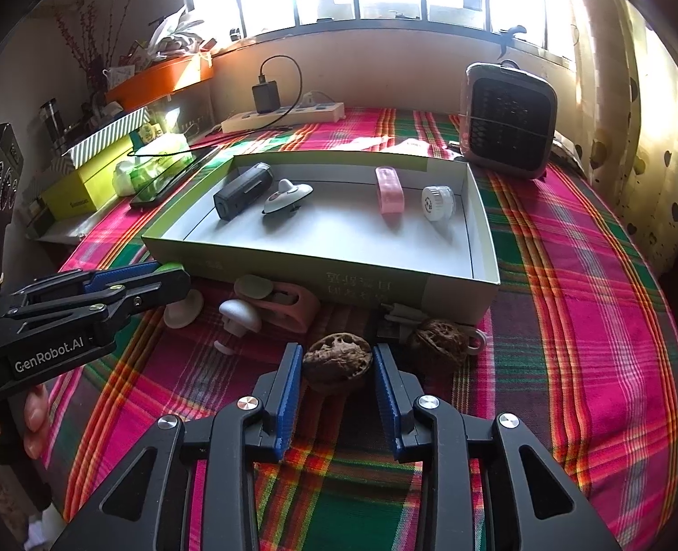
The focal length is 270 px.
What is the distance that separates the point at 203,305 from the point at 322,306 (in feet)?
0.27

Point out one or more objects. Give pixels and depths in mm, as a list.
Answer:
- walnut (337, 361): 108 mm

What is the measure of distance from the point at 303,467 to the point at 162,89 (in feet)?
2.12

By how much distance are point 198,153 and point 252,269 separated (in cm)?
35.6

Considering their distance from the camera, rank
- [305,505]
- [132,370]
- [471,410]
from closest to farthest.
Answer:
[305,505] → [471,410] → [132,370]

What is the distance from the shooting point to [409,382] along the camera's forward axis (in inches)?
3.54

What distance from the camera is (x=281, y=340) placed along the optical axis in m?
0.14

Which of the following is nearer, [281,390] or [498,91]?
[281,390]

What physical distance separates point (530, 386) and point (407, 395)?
3.47 inches

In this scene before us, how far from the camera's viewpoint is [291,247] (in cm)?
19.5

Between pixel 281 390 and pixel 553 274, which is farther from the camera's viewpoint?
pixel 553 274

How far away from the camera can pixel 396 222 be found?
206 millimetres

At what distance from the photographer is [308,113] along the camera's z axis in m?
0.43

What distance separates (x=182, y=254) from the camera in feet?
0.54

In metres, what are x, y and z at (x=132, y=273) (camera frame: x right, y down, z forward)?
(-0.132, -0.003, 0.137)

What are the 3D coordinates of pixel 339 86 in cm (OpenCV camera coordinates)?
(0.3, -41.9, 49.6)

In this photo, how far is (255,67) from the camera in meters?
0.48

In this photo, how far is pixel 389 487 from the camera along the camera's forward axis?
88mm
